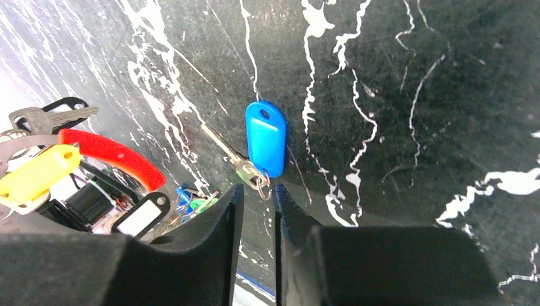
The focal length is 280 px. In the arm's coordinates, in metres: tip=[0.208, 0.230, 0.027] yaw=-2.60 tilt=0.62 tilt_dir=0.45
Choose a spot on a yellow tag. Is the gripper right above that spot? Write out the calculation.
Yellow tag: at (23, 184)
Where the gripper would land: (269, 173)
Error right in the picture ≈ -0.128 m
Error up in the picture ≈ -0.016 m
Picture right, in the arm's axes = (cos(yaw), sin(yaw)) = (cos(-2.60), sin(-2.60)) = (-0.857, -0.516)
Picture up, in the arm's axes = (-sin(yaw), cos(yaw)) = (0.516, -0.857)
Move = error right × picture right + error up × picture up = -0.128 × (-0.857, -0.516) + (-0.016) × (0.516, -0.857) = (0.101, 0.080) m
Target = tip + move = (0.208, 0.230) + (0.101, 0.080) = (0.309, 0.310) m
Length of the move = √(0.101² + 0.080²) = 0.129 m
Lined up (within 0.02 m)? 0.129 ≥ 0.02, so no
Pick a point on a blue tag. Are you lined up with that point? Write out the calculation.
Blue tag: at (265, 120)
Where the gripper would land: (269, 173)
Error right in the picture ≈ -0.003 m
Error up in the picture ≈ 0.037 m
Picture right, in the arm's axes = (cos(yaw), sin(yaw)) = (cos(-2.60), sin(-2.60)) = (-0.857, -0.516)
Picture up, in the arm's axes = (-sin(yaw), cos(yaw)) = (0.516, -0.857)
Move = error right × picture right + error up × picture up = -0.003 × (-0.857, -0.516) + 0.037 × (0.516, -0.857) = (0.022, -0.030) m
Target = tip + move = (0.208, 0.230) + (0.022, -0.030) = (0.230, 0.200) m
Length of the move = √(0.022² + (-0.030)²) = 0.037 m
Lined up (within 0.02 m)? 0.037 ≥ 0.02, so no
